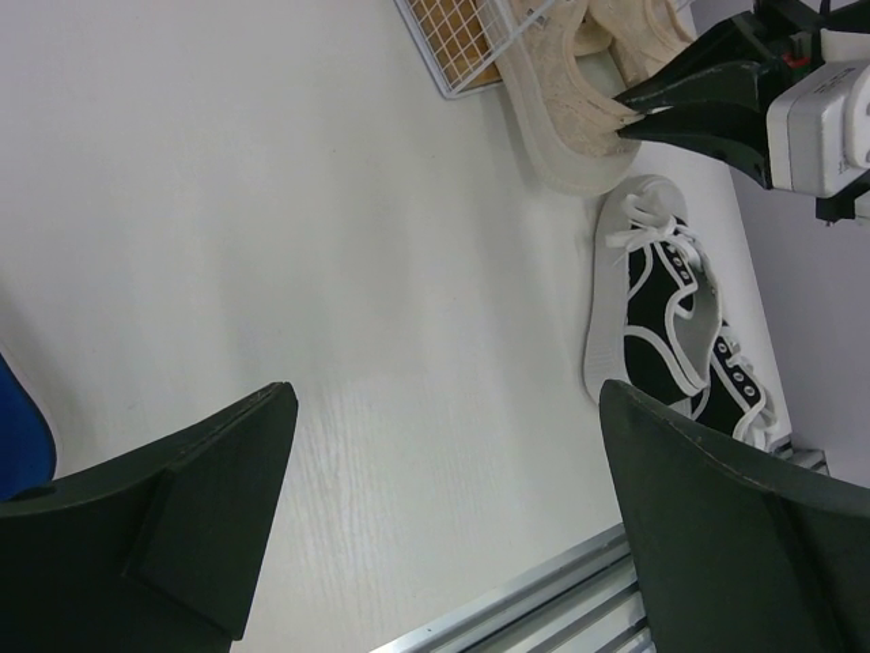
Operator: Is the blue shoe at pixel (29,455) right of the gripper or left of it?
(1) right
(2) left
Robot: 2
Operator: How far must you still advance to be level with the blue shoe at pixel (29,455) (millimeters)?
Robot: 10mm
